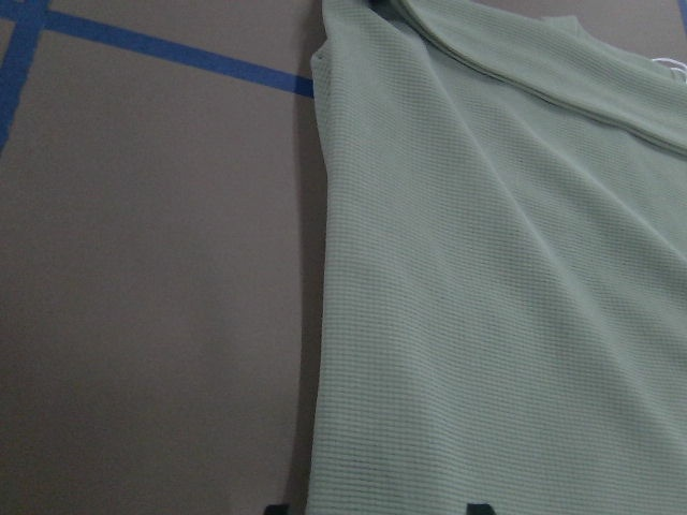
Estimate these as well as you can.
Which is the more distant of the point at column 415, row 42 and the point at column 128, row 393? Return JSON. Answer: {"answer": "point at column 415, row 42"}
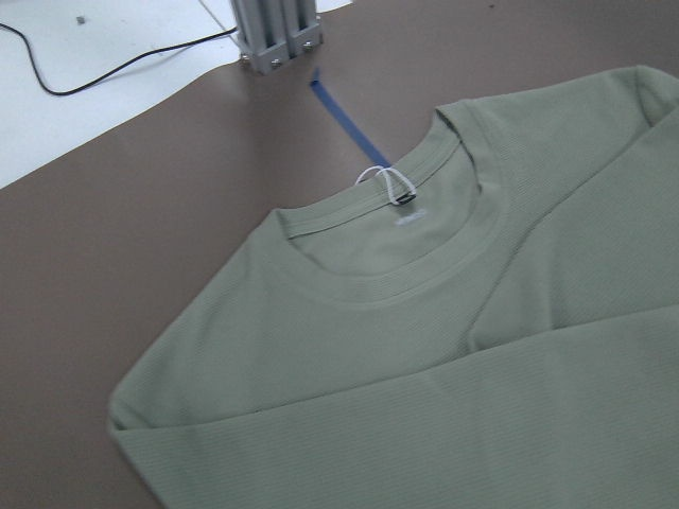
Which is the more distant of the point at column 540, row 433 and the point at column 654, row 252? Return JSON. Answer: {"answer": "point at column 654, row 252"}
